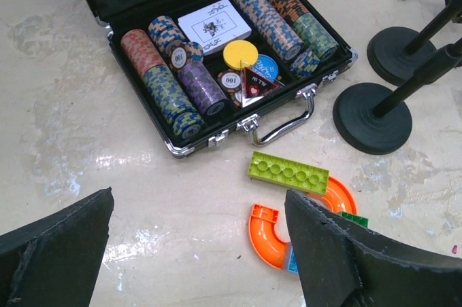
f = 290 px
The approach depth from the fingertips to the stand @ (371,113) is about 22.0 cm.
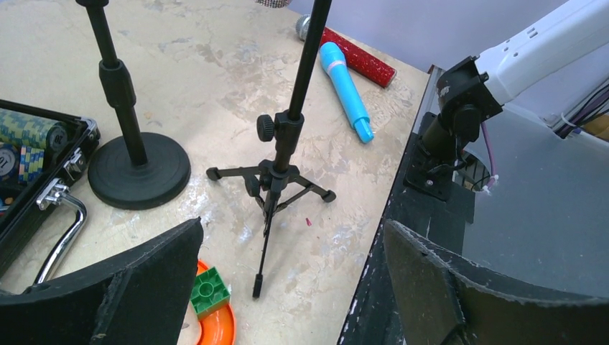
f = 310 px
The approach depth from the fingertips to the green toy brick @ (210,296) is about 2.1 cm.
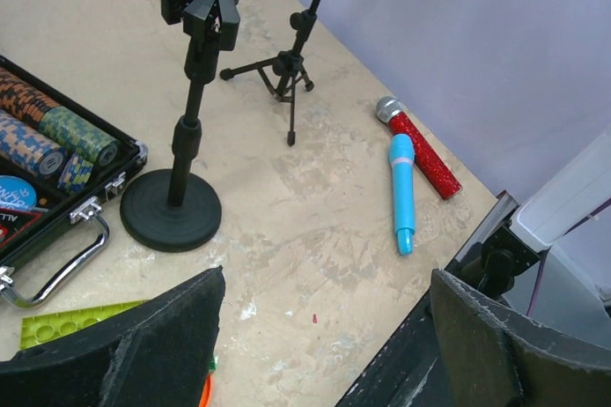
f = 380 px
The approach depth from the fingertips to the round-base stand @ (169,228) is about 18.8 cm.
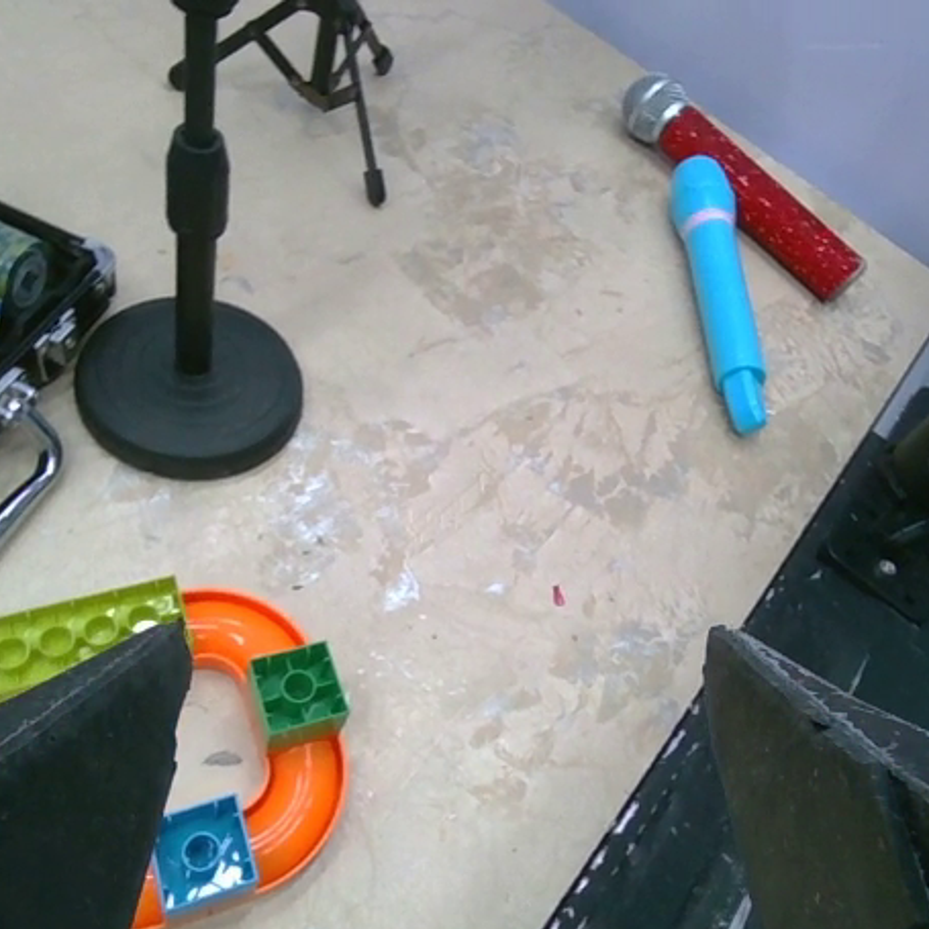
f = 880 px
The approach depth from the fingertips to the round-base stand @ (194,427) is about 22.3 cm.
